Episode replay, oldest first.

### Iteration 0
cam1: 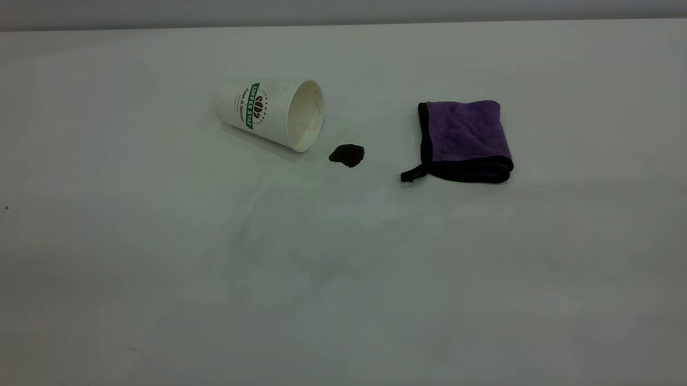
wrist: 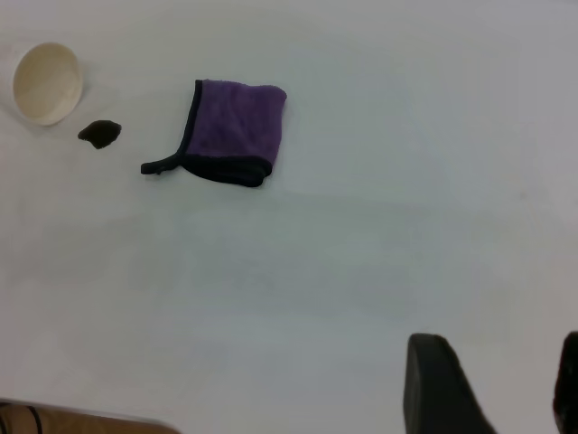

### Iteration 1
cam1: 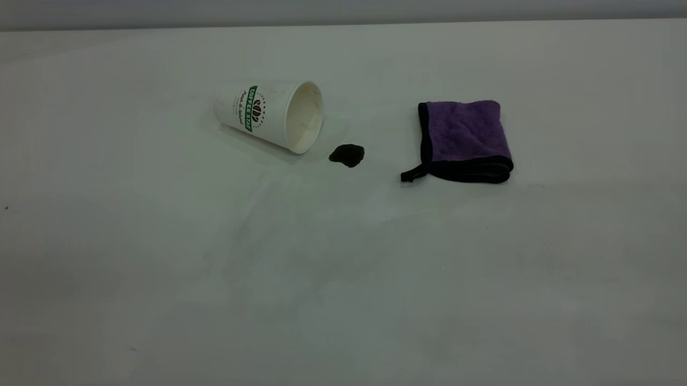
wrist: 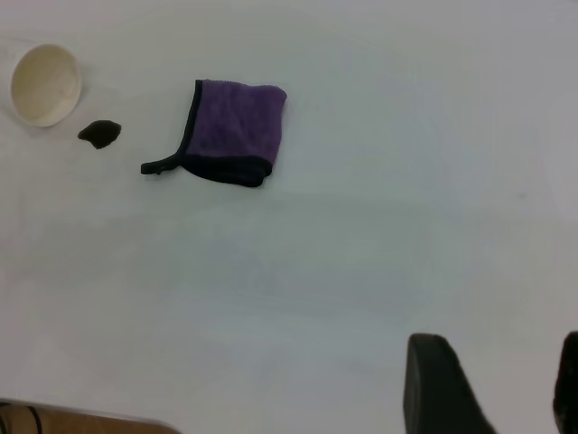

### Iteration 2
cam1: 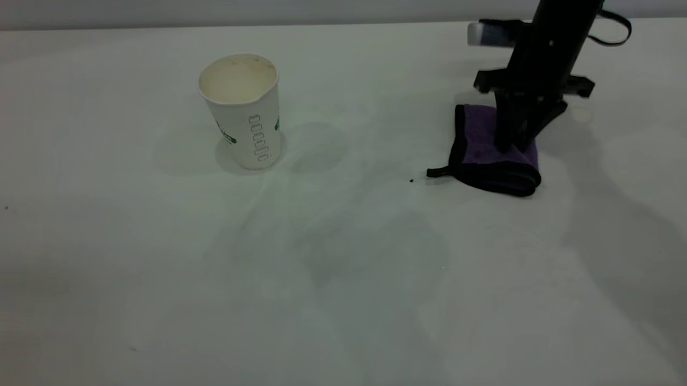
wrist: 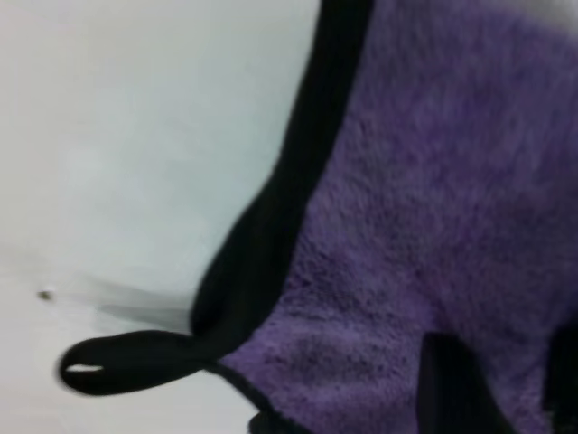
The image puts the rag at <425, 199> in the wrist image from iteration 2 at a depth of 11.0 cm.
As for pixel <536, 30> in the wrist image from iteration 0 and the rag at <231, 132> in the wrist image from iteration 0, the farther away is pixel <536, 30> in the wrist image from iteration 0.
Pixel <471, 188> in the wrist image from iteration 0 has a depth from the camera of 55.7 cm.
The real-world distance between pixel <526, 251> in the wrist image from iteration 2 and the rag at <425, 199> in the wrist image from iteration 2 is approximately 2.3 cm.
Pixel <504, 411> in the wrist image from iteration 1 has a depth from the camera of 44.7 cm.
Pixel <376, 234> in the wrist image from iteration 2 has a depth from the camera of 11.7 cm.
